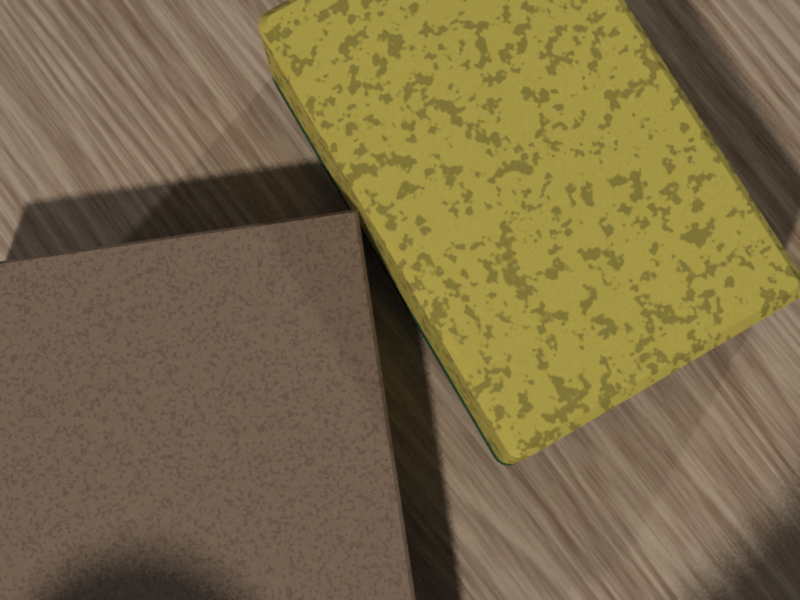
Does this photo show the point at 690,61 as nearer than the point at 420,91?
No

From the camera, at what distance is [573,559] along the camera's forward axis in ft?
0.942

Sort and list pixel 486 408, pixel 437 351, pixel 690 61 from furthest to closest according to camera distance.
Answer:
pixel 690 61, pixel 437 351, pixel 486 408

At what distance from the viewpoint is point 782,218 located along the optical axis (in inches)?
11.85

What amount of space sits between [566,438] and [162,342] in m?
0.095

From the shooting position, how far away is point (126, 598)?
262 millimetres

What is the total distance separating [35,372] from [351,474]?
71mm

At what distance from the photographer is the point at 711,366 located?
295mm

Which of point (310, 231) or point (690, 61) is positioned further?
point (690, 61)

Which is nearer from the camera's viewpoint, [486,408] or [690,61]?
[486,408]

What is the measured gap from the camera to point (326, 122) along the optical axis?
10.51 inches

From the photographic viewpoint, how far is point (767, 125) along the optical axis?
305 mm

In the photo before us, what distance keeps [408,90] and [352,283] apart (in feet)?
0.141

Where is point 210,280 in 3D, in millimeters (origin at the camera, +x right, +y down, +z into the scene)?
(-41, -4, 273)

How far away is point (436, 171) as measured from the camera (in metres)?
0.265

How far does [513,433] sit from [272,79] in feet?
0.361

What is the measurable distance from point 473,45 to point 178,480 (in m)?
0.112

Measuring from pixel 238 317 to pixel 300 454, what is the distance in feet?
0.106

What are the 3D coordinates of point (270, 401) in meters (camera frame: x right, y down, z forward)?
(-0.028, 0.022, 0.269)

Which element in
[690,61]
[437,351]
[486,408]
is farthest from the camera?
[690,61]

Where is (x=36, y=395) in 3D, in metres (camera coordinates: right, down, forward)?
(-0.078, 0.020, 0.269)

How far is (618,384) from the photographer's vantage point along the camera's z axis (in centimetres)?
25.7

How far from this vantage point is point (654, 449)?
29.2 centimetres
